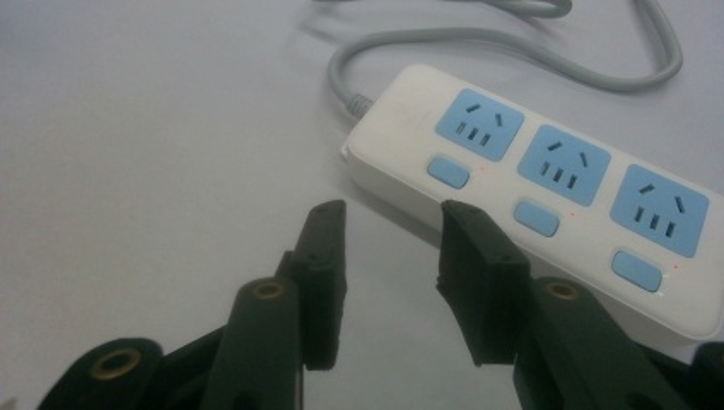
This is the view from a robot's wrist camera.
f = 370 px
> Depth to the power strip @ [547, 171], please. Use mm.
About 164 mm from the camera.
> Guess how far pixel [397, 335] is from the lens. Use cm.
Pixel [397, 335] sits about 16.3 cm away.
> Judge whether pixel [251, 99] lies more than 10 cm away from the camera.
yes
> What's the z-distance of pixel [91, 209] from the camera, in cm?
It's roughly 19.2 cm from the lens.
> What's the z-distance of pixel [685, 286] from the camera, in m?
About 0.141 m.
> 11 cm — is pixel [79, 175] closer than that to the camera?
no
